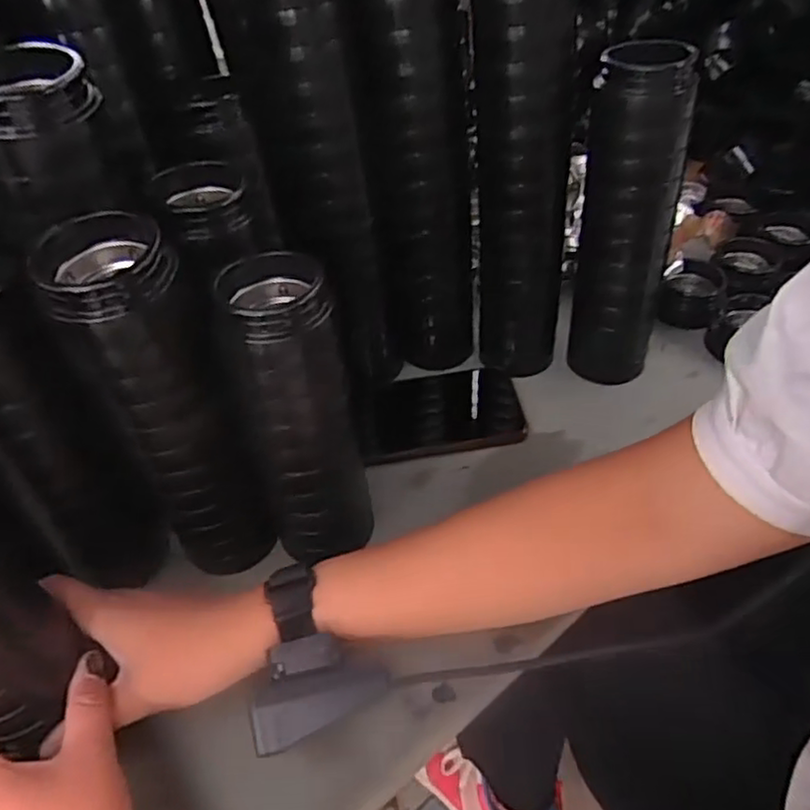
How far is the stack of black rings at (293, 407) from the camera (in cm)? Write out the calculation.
Edge pixels: (263, 252), (322, 560)
Physical size ~ 18.1 cm
Size in the image = sqrt((322 - 263)**2 + (560 - 252)**2) = 314 px
Focal length ~ 670 px
Depth = focal length * physical size / size in the image = 670 * 18.1 / 314 = 38.6 cm
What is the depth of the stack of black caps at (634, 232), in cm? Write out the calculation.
Edge pixels: (653, 38), (595, 382)
Physical size ~ 24.9 cm
Size in the image = sqrt((653 - 595)**2 + (382 - 38)**2) = 349 px
Depth = focal length * physical size / size in the image = 670 * 24.9 / 349 = 47.8 cm
